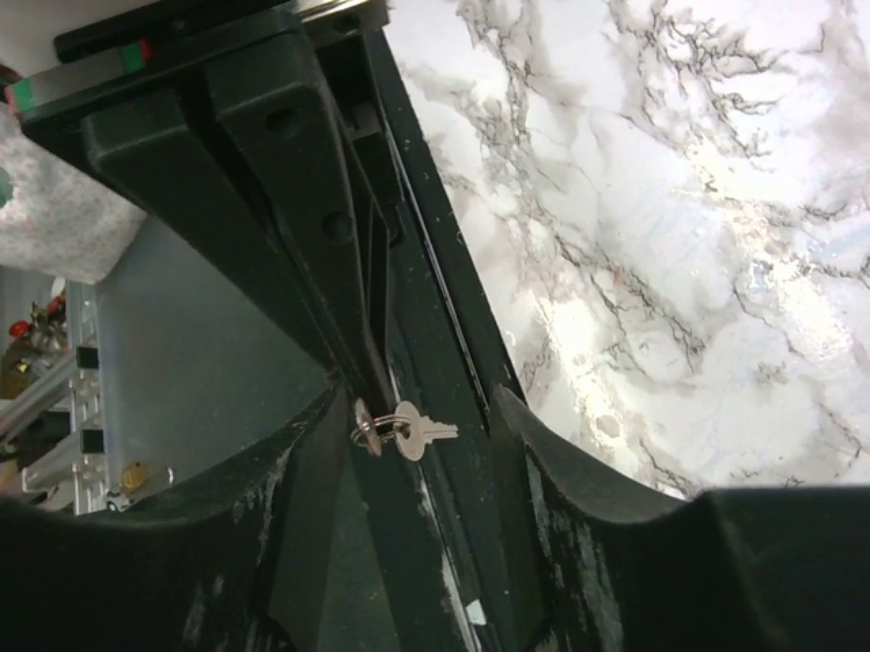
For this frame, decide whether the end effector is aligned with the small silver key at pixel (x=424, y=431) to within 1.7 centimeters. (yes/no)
no
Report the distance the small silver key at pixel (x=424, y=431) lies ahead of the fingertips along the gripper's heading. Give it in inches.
0.4
